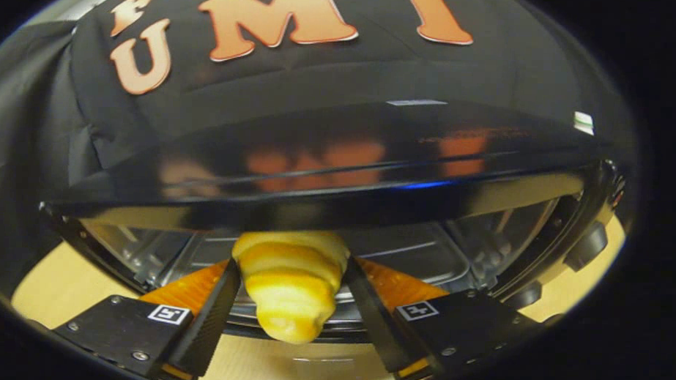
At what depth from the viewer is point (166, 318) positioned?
0.156 feet

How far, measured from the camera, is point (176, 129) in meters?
0.399

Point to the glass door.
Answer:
(299, 366)

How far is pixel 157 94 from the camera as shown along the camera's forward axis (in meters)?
0.324

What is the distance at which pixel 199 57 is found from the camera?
1.076 ft

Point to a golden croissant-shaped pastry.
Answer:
(291, 299)

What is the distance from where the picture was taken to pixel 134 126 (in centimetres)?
31.8

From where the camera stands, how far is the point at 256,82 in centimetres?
40.5

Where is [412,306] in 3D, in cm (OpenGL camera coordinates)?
(4.7, -6.4, -8.8)

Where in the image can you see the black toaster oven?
(329, 157)

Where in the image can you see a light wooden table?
(50, 288)

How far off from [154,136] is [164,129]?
48mm

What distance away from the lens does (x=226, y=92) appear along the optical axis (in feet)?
1.324

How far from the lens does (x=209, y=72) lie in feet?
1.190

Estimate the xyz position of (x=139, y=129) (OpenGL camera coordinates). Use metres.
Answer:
(-0.608, 0.197, -0.333)
